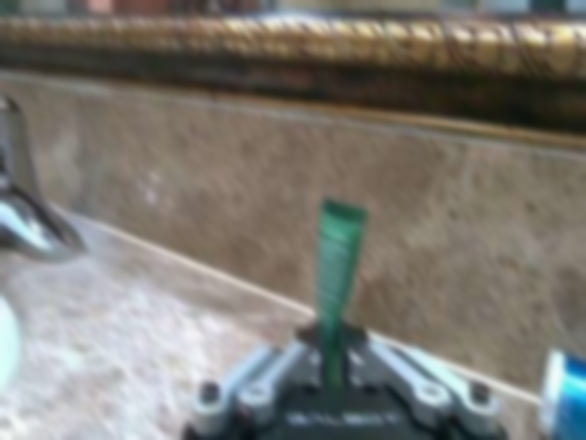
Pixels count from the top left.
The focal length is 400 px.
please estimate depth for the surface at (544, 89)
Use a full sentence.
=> The distance from the camera to the surface at (544, 89) is 0.23 meters.
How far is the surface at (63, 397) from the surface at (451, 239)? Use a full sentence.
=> A string stretched from the surface at (63, 397) to the surface at (451, 239) would measure 0.26 meters.
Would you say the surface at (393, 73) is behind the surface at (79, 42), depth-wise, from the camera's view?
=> no
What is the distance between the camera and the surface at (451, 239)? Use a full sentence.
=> From the viewpoint of this photo, the surface at (451, 239) is 0.27 meters away.
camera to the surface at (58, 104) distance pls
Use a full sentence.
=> Seen from the camera, the surface at (58, 104) lies at a depth of 0.49 meters.
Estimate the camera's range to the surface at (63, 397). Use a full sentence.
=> The depth of the surface at (63, 397) is 0.25 meters.
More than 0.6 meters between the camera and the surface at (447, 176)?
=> no
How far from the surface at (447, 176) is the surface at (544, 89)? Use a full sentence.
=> A string stretched from the surface at (544, 89) to the surface at (447, 176) would measure 0.07 meters.
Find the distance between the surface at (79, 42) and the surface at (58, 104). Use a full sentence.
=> The vector from the surface at (79, 42) to the surface at (58, 104) has a length of 0.08 meters.
